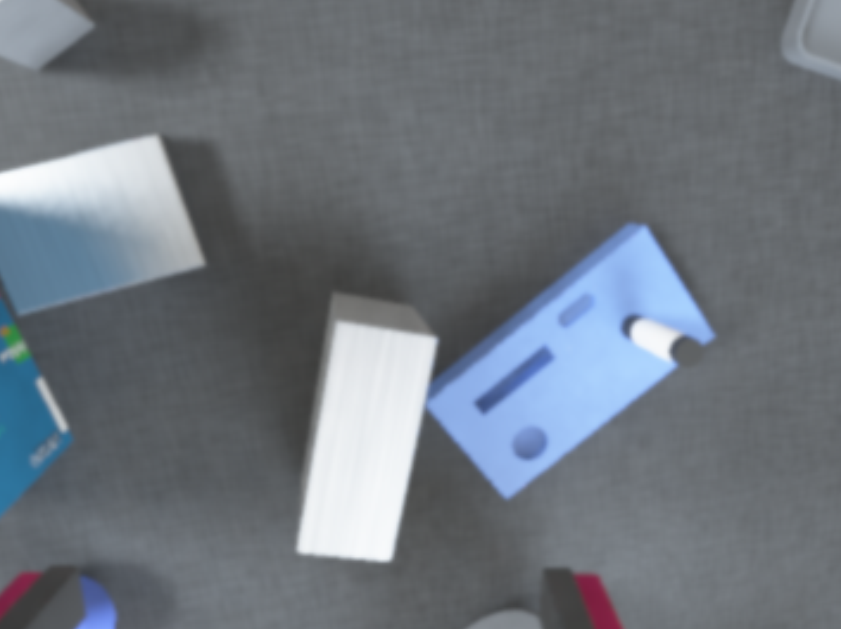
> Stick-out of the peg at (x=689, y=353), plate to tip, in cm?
4
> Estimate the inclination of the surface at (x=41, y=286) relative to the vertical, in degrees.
90
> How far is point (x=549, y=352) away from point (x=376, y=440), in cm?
9
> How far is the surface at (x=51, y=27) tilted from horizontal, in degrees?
90
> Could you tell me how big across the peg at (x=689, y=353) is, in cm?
1
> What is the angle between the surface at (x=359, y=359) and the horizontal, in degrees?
0
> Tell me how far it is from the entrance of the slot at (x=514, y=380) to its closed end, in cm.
1
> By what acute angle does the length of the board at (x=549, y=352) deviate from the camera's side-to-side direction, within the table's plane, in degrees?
38
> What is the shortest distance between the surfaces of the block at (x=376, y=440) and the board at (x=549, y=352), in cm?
1
